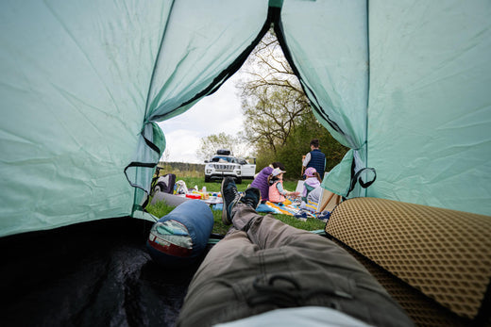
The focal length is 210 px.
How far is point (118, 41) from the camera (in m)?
1.75
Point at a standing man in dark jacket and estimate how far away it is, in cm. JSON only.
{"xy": [314, 158], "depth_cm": 425.6}
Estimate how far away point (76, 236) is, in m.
1.72
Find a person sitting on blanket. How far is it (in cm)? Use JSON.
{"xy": [311, 189], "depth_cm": 393.7}
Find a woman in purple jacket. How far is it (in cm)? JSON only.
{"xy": [263, 180], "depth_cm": 380.9}
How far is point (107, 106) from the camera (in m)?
1.73
